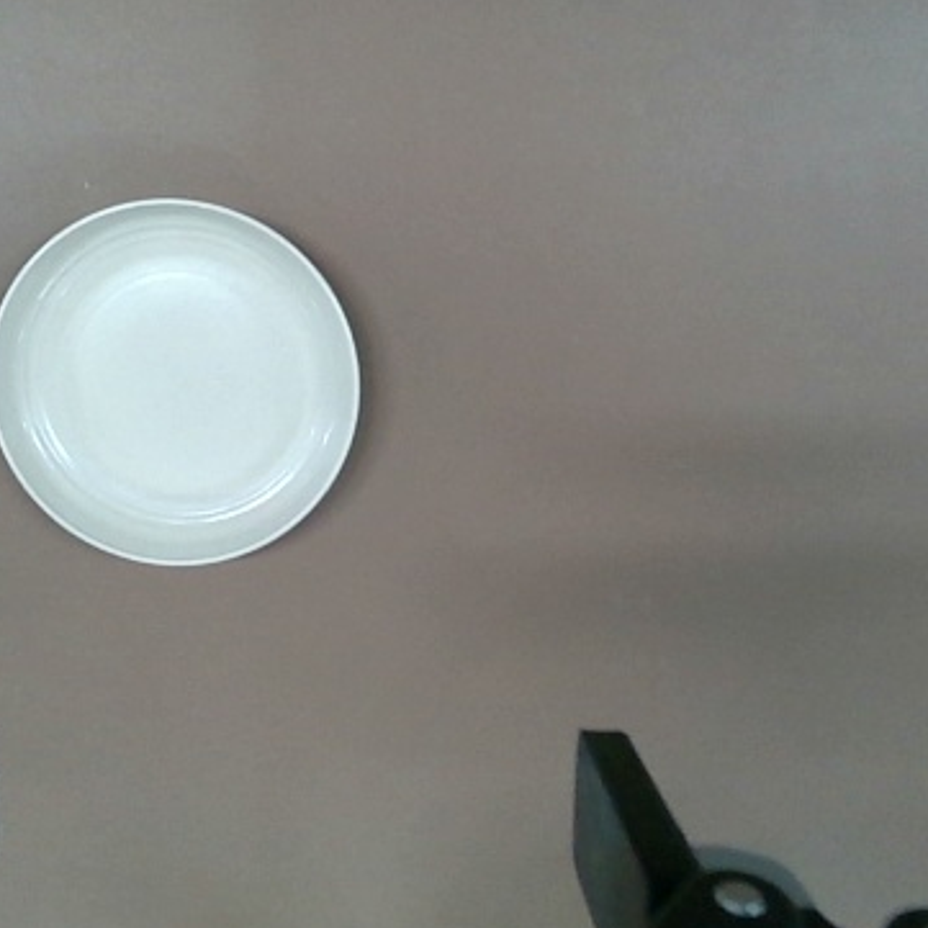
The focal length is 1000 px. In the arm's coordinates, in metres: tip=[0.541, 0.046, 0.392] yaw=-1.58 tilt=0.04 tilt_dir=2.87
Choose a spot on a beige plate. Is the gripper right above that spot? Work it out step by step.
Beige plate: at (173, 381)
Spot straight below the gripper: (338, 396)
Gap right in the picture ≈ -0.092 m
Gap up in the picture ≈ 0.007 m
Picture right, in the arm's axes = (cos(yaw), sin(yaw)) = (cos(-1.58), sin(-1.58)) = (-0.009, -1.000)
Picture up, in the arm's axes = (-sin(yaw), cos(yaw)) = (1.000, -0.009)
Move = gap right × picture right + gap up × picture up = -0.092 × (-0.009, -1.000) + 0.007 × (1.000, -0.009) = (0.008, 0.092) m
Target = tip + move = (0.541, 0.046) + (0.008, 0.092) = (0.549, 0.138) m
Distance to move = √(0.008² + 0.092²) = 0.092 m
Lined up (within 0.02 m)? 0.092 ≥ 0.02, so no
